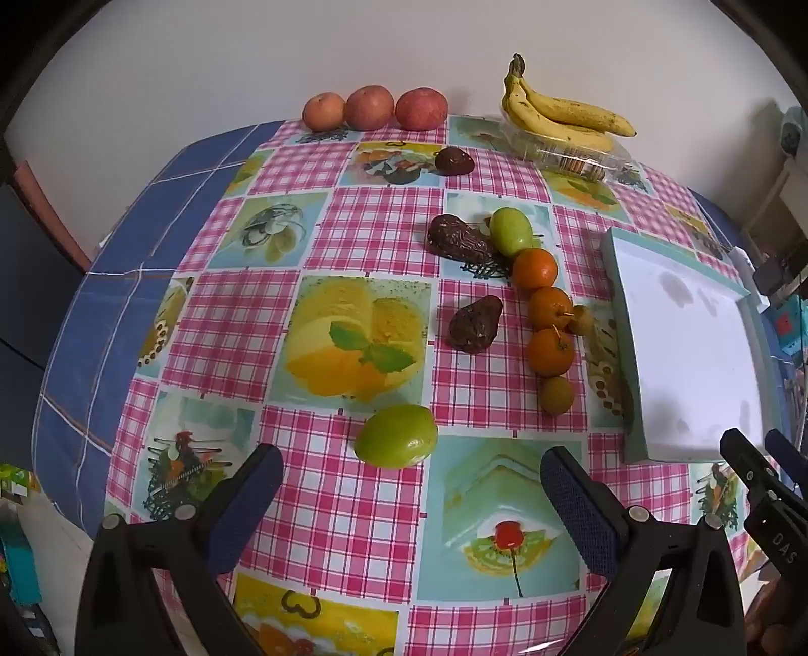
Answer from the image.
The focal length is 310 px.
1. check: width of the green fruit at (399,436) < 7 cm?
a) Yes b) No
a
